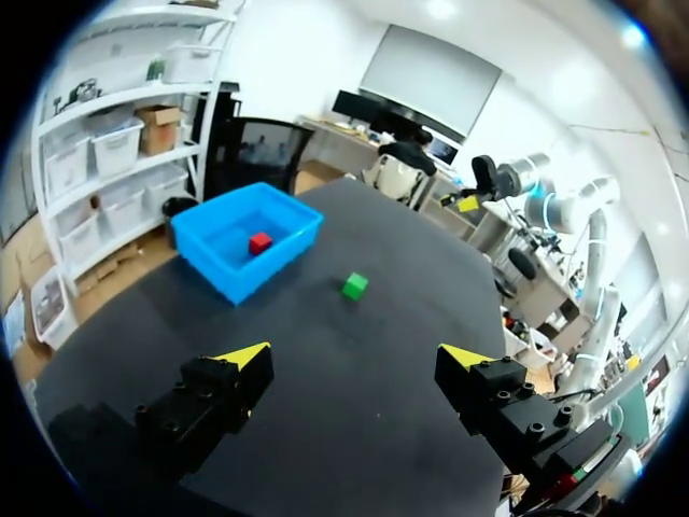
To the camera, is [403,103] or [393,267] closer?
[393,267]

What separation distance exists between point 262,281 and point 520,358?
7.353 feet

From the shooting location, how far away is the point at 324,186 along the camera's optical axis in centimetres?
72.7

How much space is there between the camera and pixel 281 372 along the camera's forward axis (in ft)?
0.81

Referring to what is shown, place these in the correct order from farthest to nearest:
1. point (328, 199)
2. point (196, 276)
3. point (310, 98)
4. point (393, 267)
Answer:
point (310, 98) → point (328, 199) → point (393, 267) → point (196, 276)

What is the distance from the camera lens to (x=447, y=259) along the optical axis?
67.8 cm

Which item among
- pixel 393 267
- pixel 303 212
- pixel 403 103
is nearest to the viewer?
pixel 303 212

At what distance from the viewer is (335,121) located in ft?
9.41

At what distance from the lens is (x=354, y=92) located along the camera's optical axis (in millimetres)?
2753

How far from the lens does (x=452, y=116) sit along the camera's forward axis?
8.067ft

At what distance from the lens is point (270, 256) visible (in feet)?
0.99

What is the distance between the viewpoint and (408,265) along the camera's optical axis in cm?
55.4

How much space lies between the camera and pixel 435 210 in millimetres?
2851

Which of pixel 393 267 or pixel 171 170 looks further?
pixel 171 170

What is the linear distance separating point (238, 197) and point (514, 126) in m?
3.46

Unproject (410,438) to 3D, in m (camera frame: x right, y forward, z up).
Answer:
(0.076, 0.230, -0.234)

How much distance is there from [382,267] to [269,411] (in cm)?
37.2

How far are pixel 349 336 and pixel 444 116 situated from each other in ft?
10.86

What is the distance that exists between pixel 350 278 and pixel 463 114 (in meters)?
3.26

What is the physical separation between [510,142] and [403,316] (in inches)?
129.45

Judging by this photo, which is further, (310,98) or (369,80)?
(369,80)

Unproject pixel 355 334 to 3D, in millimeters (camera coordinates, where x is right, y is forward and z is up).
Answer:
(3, 339, -109)

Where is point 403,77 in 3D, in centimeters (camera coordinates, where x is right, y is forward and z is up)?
(70.0, 238.0, 266.5)
